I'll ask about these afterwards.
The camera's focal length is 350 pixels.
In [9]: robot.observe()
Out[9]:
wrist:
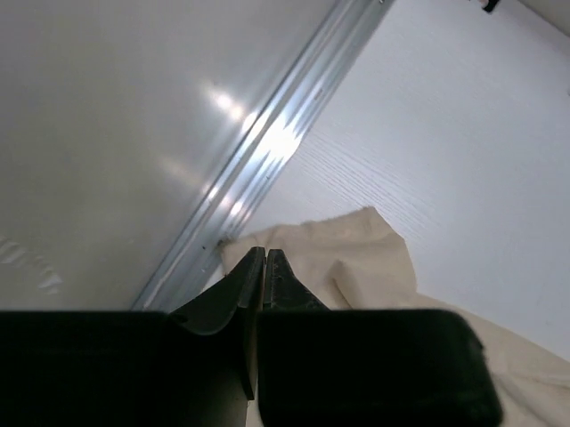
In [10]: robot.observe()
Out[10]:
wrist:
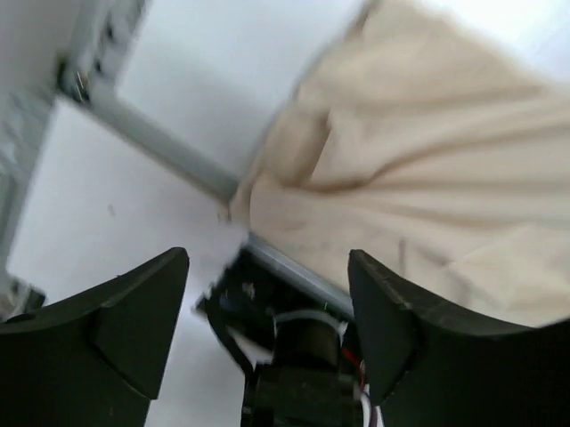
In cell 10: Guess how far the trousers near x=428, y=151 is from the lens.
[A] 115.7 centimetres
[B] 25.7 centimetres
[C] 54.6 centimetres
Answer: B
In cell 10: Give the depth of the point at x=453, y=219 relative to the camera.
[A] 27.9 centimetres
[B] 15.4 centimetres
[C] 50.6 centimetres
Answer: A
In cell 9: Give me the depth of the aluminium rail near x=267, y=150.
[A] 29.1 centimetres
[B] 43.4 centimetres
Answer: B
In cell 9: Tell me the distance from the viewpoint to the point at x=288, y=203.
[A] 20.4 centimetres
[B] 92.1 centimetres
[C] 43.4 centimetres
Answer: C
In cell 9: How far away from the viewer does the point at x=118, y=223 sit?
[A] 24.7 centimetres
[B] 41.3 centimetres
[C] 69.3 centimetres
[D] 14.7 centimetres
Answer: B
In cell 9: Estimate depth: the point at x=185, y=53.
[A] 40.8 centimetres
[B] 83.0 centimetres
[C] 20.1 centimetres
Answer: A
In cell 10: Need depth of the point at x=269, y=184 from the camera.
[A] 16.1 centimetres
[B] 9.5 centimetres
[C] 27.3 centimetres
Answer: C
